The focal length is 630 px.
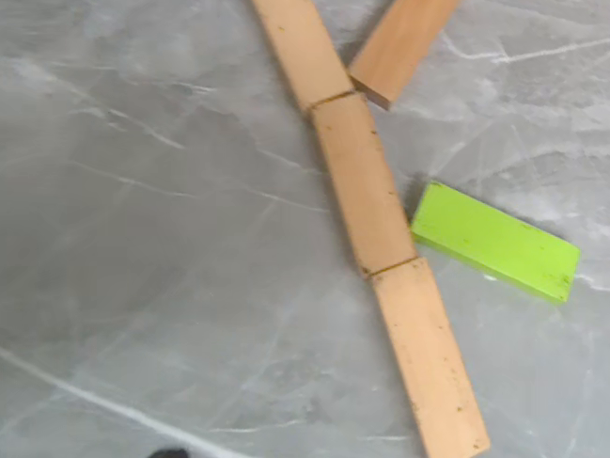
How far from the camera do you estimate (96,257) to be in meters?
0.29

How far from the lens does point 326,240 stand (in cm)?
28.9

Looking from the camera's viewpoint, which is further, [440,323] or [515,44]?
[515,44]

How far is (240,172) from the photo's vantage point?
0.976 ft

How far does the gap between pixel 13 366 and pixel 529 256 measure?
0.670ft

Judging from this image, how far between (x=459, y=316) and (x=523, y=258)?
3.7 cm

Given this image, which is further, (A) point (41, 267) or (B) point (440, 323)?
(A) point (41, 267)

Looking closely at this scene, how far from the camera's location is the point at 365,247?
0.896ft

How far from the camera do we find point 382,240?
0.895ft

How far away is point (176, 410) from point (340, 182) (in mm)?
102

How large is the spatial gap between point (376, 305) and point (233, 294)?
59mm

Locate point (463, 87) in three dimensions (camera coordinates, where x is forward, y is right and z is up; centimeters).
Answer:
(30.1, 7.8, 6.5)

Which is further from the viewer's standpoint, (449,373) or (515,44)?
(515,44)

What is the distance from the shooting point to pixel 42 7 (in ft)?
1.04

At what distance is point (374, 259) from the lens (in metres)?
0.27

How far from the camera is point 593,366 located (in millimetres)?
271

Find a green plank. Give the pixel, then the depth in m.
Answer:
[494,241], 0.272 m

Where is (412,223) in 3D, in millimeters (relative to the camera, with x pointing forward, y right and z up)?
(276, 47, 2)

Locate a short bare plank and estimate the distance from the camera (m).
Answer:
(407, 31), 0.294 m
